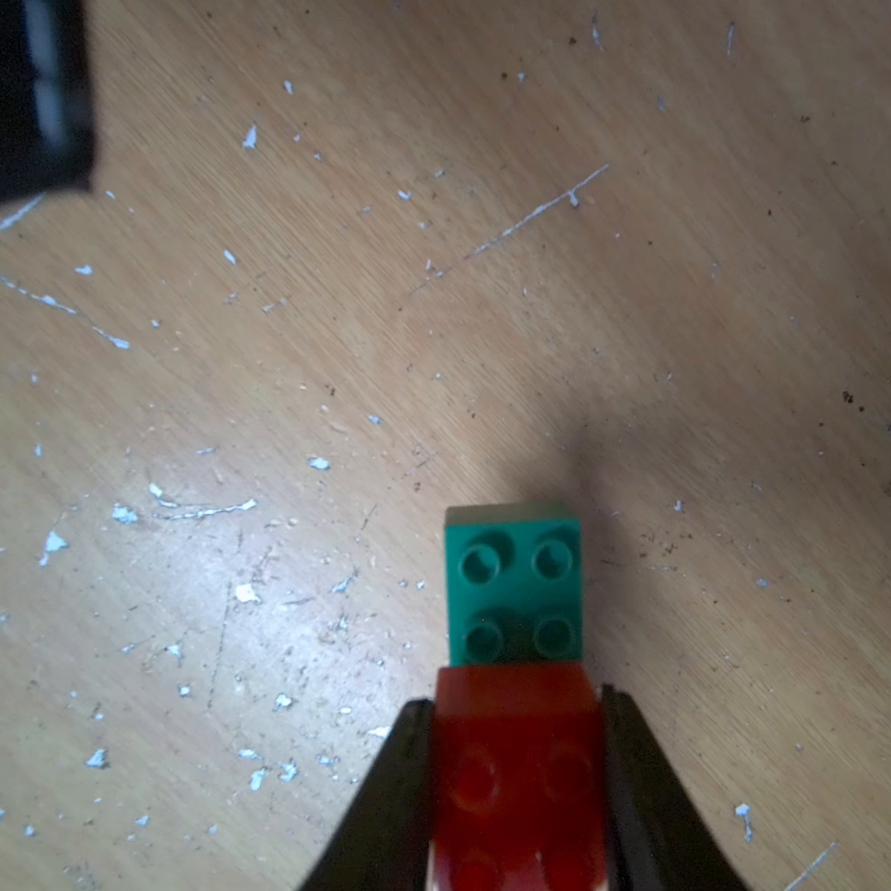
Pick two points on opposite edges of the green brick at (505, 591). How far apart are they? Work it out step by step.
Physical size ≈ 2.9 cm
Opposite edges: (447, 594), (582, 589)
Size in the image = sqrt((582 - 447)^2 + (594 - 589)^2) = 135 px
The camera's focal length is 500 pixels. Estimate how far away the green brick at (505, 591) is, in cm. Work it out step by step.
Distance from the camera = focal length * physical size / size in the image = 500 * 2.9 / 135 = 10.7 cm
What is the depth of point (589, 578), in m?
0.193
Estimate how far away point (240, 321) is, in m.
0.175
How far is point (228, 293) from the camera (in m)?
0.174
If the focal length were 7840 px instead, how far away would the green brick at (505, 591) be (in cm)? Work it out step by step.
Distance from the camera = focal length * physical size / size in the image = 7840 * 2.9 / 135 = 168.4 cm
